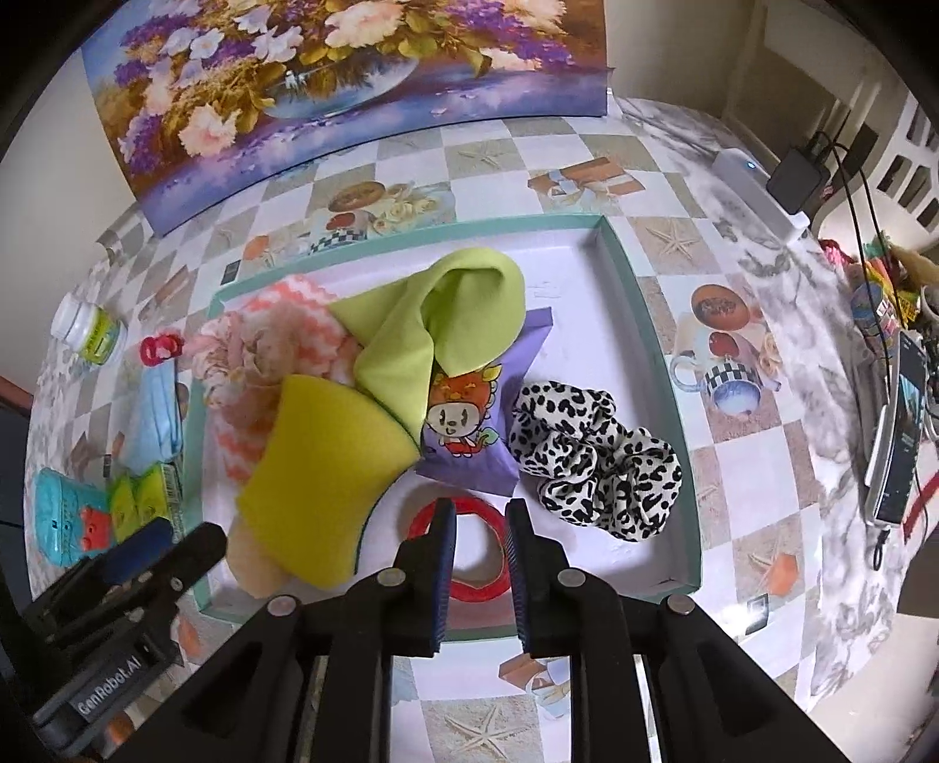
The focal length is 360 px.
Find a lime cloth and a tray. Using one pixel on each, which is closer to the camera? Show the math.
Lime cloth: pixel (458, 311), depth ~ 14.7 cm
Tray: pixel (601, 343), depth ~ 20.5 cm
Compare the depths: 14.7 < 20.5
Closer: lime cloth
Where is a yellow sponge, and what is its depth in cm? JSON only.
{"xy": [337, 451], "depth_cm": 15.2}
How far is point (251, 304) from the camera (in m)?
0.199
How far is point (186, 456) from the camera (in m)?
0.179
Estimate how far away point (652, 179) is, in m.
0.247
